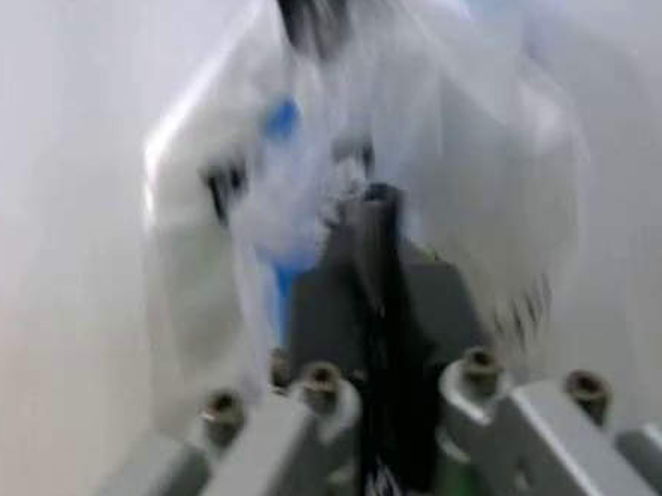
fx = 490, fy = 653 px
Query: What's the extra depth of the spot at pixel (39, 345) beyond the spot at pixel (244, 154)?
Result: 0.210 meters.
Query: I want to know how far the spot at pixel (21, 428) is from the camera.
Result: 0.623 meters.
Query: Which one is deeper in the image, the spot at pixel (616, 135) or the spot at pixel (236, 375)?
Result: The spot at pixel (236, 375).
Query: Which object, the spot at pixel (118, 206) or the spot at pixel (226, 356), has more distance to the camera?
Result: The spot at pixel (118, 206).
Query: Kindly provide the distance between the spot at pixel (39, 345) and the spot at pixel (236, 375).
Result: 0.345 meters.
